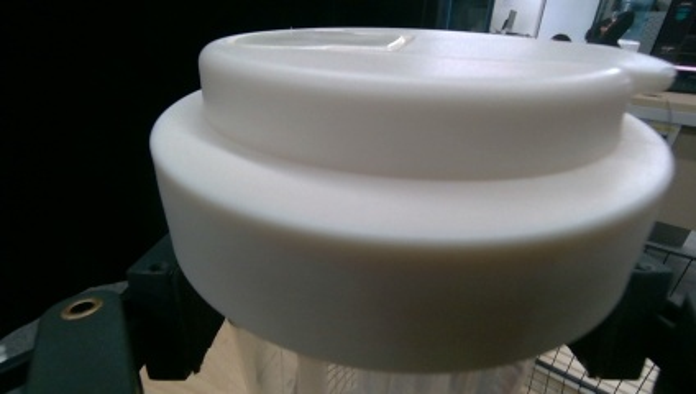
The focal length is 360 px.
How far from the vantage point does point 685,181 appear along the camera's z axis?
1.238 metres

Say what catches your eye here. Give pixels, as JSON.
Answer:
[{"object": "broad white lid", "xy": [411, 197]}]

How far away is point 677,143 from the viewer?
1227 mm
